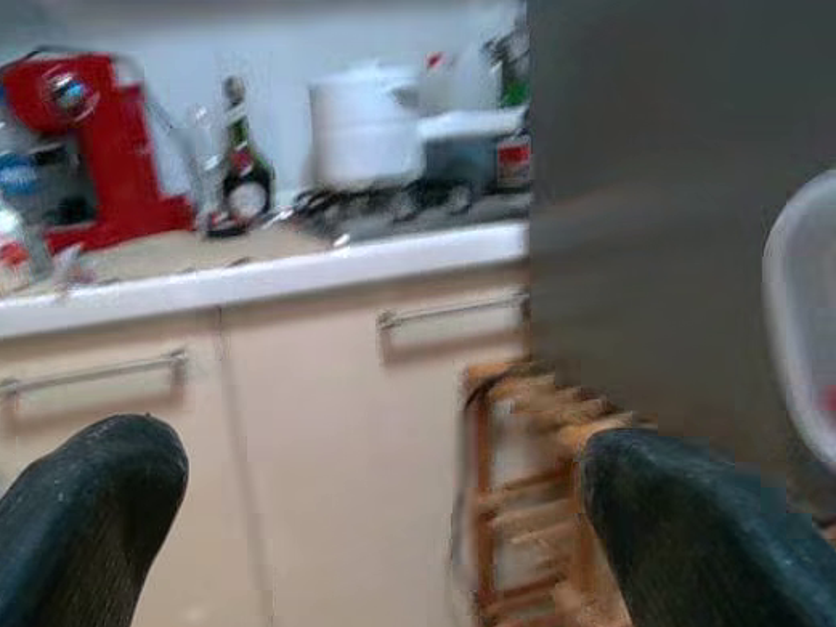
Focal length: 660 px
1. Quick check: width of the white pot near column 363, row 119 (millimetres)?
Around 159 mm.
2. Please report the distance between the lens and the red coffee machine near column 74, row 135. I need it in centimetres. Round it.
Around 89 cm.
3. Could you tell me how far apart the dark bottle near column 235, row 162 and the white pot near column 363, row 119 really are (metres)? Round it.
Around 0.22 m.
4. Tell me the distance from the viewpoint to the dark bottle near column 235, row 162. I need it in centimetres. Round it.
Around 103 cm.
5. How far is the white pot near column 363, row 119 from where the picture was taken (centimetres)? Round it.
Around 95 cm.
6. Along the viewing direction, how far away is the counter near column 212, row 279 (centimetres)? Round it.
Around 69 cm.
